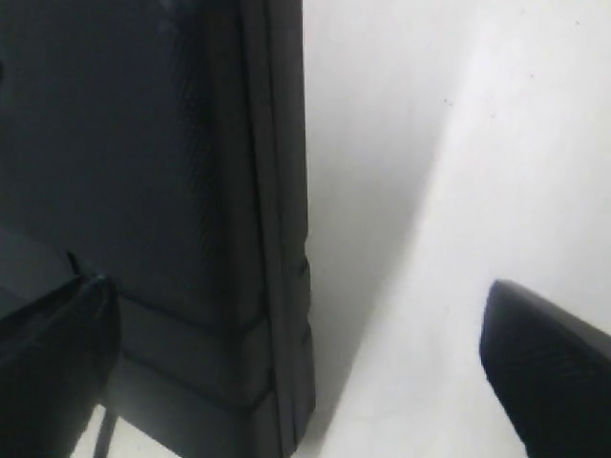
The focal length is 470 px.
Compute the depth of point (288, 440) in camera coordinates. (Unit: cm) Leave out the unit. 20.7
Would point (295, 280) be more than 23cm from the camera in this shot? No
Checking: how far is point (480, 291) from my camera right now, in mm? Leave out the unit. 222
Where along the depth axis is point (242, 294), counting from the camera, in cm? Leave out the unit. 14.9
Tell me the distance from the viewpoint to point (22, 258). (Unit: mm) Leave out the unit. 211
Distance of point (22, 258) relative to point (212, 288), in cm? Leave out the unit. 11.7
